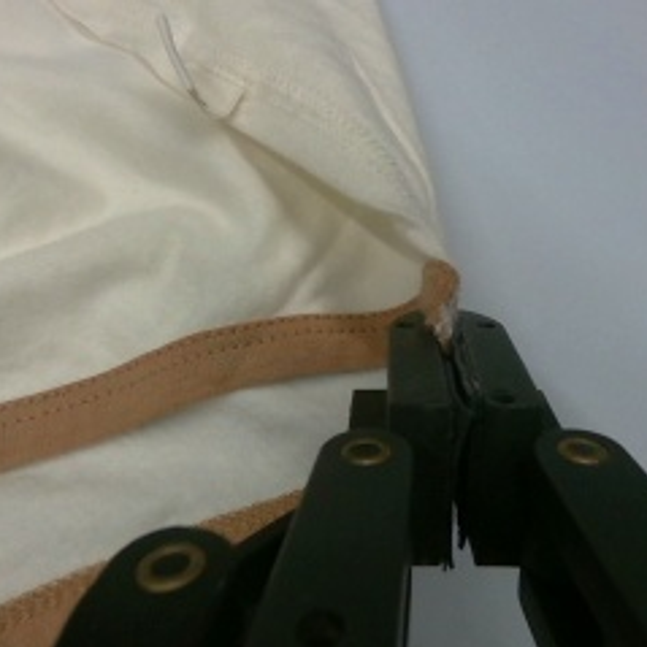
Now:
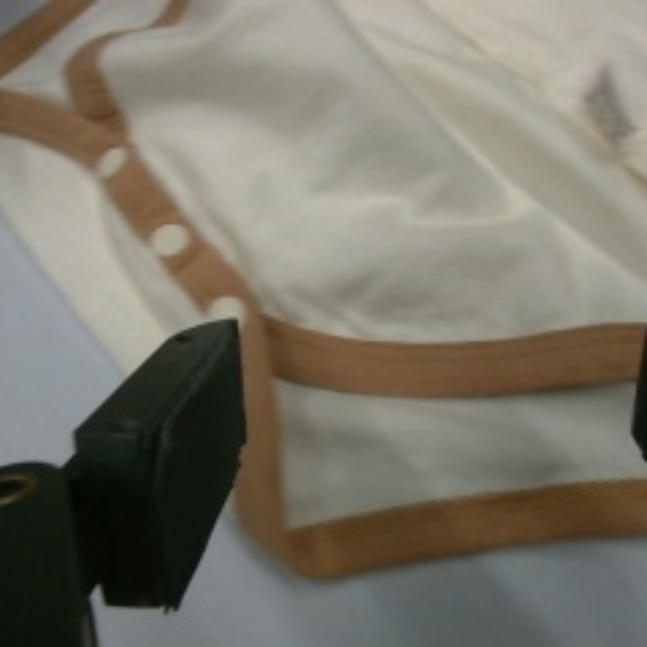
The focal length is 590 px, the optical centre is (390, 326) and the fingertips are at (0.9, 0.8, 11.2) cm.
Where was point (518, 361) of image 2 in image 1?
[114, 397]
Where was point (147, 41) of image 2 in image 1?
out of view
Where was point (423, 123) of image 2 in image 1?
out of view
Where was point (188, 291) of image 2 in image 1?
out of view
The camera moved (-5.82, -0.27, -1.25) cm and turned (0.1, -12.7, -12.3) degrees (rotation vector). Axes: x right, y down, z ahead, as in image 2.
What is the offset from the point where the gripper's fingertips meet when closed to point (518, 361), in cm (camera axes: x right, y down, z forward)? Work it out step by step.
Match in image 1: (114, 397)
Lens distortion: small
With the camera's turn undone = (114, 397) rotated by (-0.1, 12.7, 12.3) degrees = (252, 350)
Shift in x = 252 - 518 = -266 px
Pixels from centre = 252 - 390 = -138 px
Depth = (focal length * move right - pixels from centre * move ahead) / shift = (590 * (-5.82) - (-138) * (-1.25)) / (-266) = (-3433.8 - 172.5) / (-266) = -3606.3 / (-266) = 13.6 cm
Right of the camera = (x - centre x) * depth / focal length = (518 - 390) * 13.6 / 590 = 3.0 cm
Down from the camera = (y - centre y) * depth / focal length = (361 - 326) * 13.6 / 590 = 0.8 cm
From the fingertips = (right, down, depth) - fingertips = (3.0, 0.8, 13.6) - (0.9, 0.8, 11.2) = (2.1, 0.0, 2.4) cm
If I closed now, would that point be between the fingertips? no
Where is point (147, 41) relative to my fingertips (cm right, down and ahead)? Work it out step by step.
Match in image 1: out of view, so can't triangulate
Depth by eye ~ 15.8 cm
Right of the camera = (x - centre x) * depth / focal length = (147 - 390) * 15.8 / 590 = -6.5 cm
Down from the camera = (y - centre y) * depth / focal length = (41 - 326) * 15.8 / 590 = -7.6 cm
From the fingertips = (right, down, depth) - fingertips = (-6.5, -7.6, 15.8) - (0.9, 0.8, 11.2) = (-7.4, -8.4, 4.6) cm
If I closed now, would that point be between the fingertips? no
